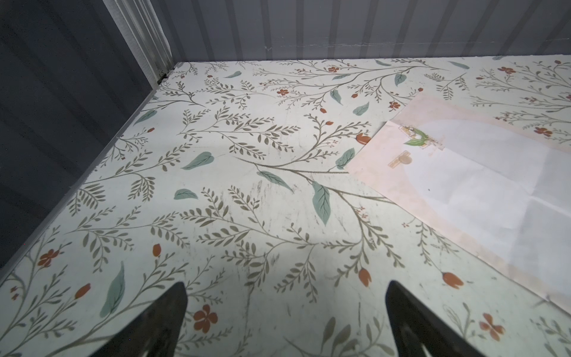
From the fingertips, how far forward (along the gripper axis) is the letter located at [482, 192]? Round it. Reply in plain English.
Approximately 8 cm.

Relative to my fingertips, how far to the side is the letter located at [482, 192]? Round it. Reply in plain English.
Looks like 17 cm to the right.

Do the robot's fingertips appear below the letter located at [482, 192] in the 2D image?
Yes.

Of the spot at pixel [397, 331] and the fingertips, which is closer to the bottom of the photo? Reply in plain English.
The spot at pixel [397, 331] is closer to the bottom edge than the fingertips.

